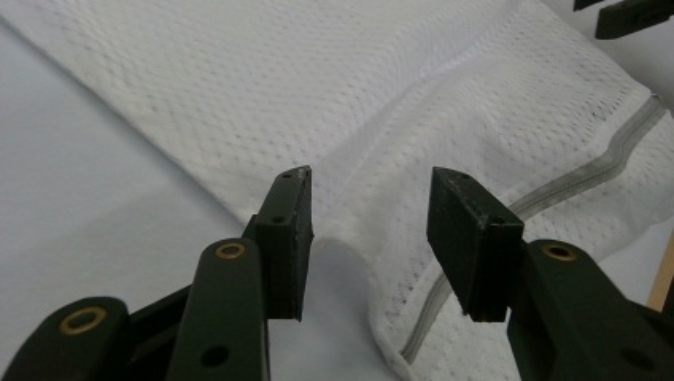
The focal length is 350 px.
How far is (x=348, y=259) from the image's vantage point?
0.141 m

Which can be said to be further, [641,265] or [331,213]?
[641,265]

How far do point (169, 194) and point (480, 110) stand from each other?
0.186 meters

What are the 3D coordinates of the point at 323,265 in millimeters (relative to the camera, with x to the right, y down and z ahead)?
(-5, 31, 140)

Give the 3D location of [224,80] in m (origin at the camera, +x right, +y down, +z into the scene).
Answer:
(-0.055, -0.055, 0.171)

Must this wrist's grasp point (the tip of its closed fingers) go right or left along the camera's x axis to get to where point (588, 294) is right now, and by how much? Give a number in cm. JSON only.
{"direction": "right", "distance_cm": 3.2}

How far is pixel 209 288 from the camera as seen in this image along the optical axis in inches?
2.39

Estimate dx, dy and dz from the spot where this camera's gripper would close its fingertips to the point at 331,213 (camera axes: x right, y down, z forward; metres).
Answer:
(-0.012, 0.004, 0.037)

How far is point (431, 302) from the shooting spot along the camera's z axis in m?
0.143

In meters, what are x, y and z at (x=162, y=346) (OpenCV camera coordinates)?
(-0.032, 0.029, 0.063)

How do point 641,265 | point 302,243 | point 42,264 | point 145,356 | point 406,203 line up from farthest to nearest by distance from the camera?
point 641,265
point 406,203
point 42,264
point 302,243
point 145,356

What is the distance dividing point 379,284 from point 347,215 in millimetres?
32

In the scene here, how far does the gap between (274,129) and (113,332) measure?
12.1cm

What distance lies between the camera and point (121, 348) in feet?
0.183

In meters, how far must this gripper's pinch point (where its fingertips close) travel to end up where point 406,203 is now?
0.057

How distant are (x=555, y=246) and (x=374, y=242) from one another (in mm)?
78

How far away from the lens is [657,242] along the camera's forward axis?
23.5cm

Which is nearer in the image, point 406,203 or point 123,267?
point 123,267

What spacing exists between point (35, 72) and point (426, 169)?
183mm

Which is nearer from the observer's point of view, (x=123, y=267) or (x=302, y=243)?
(x=302, y=243)

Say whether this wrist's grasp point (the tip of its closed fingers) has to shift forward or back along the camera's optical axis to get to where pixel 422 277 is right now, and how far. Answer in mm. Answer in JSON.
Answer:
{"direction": "forward", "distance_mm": 34}

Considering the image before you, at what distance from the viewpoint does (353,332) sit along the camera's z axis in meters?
0.144

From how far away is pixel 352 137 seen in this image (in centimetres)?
17.6

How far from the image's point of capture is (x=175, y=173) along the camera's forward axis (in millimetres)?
147

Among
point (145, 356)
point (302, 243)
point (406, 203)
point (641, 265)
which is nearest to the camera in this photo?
point (145, 356)

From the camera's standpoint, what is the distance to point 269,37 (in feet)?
0.633

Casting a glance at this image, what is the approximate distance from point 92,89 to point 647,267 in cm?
33.3
